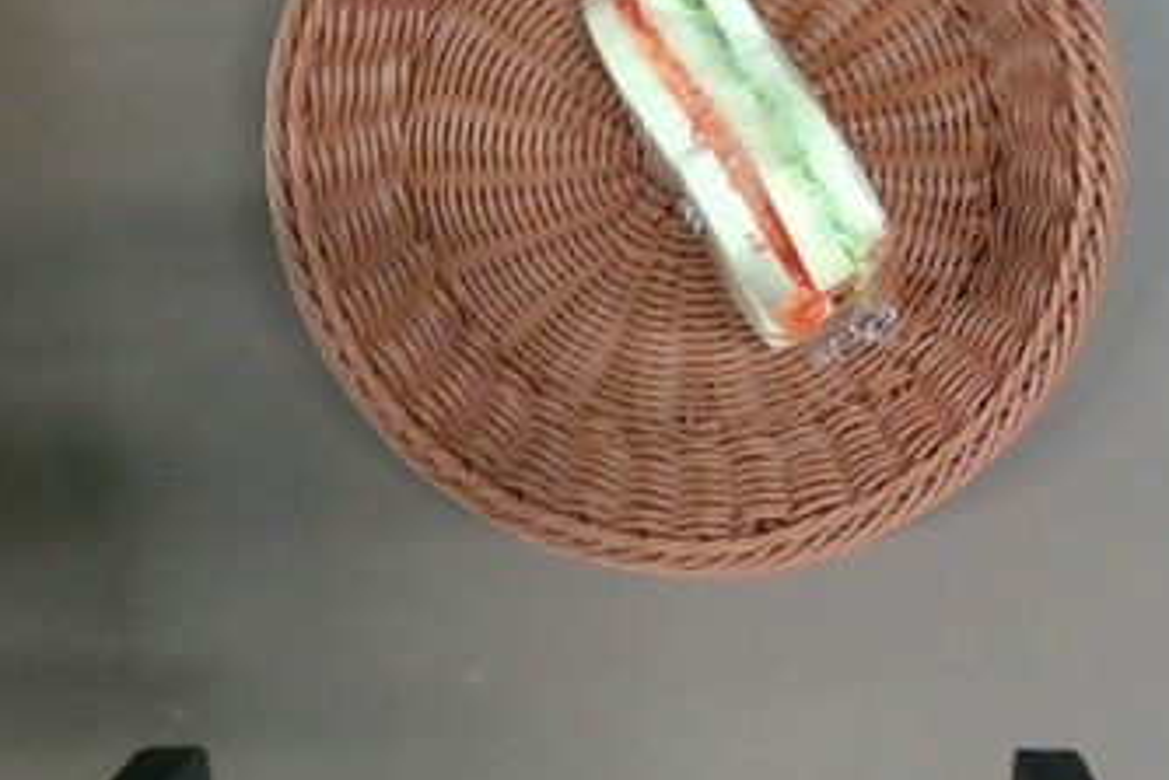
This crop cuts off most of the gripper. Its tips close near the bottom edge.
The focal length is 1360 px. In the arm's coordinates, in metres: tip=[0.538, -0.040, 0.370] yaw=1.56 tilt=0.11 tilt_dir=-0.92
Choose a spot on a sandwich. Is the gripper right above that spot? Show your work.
Sandwich: pixel (747, 145)
Going straight down, the gripper lands at: (753, 311)
Error right in the picture ~ -0.003 m
Error up in the picture ~ 0.048 m
Picture right, in the arm's axes = (cos(yaw), sin(yaw)) = (cos(1.56), sin(1.56)) = (0.011, 1.000)
Picture up, in the arm's axes = (-sin(yaw), cos(yaw)) = (-1.000, 0.011)
Move = error right * picture right + error up * picture up = -0.003 * (0.011, 1.000) + 0.048 * (-1.000, 0.011) = (-0.048, -0.002) m
Goal = tip + move = (0.538, -0.040) + (-0.048, -0.002) = (0.490, -0.042) m
Length of the move = sqrt((-0.048)**2 + (-0.002)**2) = 0.048 m
Lined up (within 0.02 m)? 0.048 >= 0.02, so no
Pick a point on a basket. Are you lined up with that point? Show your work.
Basket: pixel (470, 194)
Going straight down, the gripper lands at: (753, 311)
Error right in the picture ~ -0.113 m
Error up in the picture ~ 0.023 m
Picture right, in the arm's axes = (cos(yaw), sin(yaw)) = (cos(1.56), sin(1.56)) = (0.011, 1.000)
Picture up, in the arm's axes = (-sin(yaw), cos(yaw)) = (-1.000, 0.011)
Move = error right * picture right + error up * picture up = -0.113 * (0.011, 1.000) + 0.023 * (-1.000, 0.011) = (-0.024, -0.113) m
Goal = tip + move = (0.538, -0.040) + (-0.024, -0.113) = (0.514, -0.153) m
Length of the move = sqrt((-0.024)**2 + (-0.113)**2) = 0.116 m
Lined up (within 0.02 m)? 0.116 >= 0.02, so no
